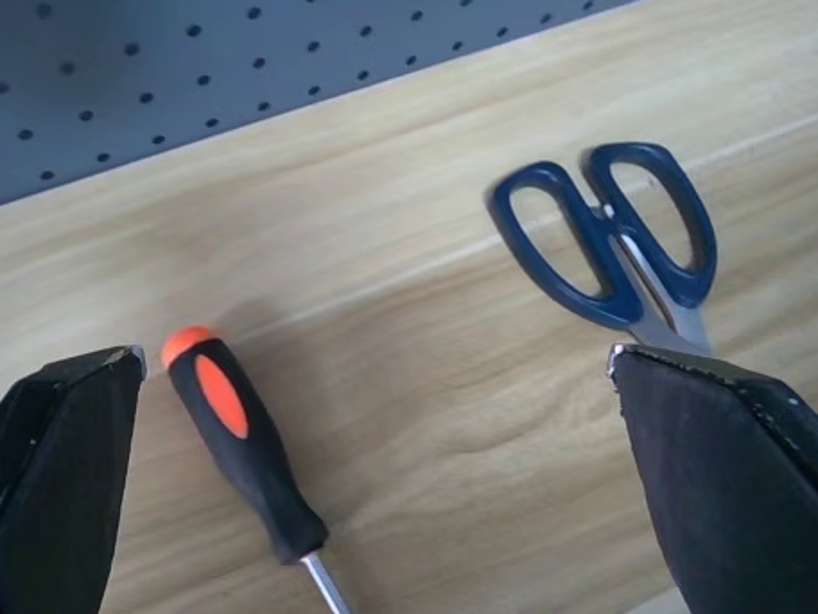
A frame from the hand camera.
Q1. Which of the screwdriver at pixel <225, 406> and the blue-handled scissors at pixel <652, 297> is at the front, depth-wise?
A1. screwdriver

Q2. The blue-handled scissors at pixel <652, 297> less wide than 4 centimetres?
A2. no

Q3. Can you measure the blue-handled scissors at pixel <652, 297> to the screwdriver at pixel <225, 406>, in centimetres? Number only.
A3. 16.3

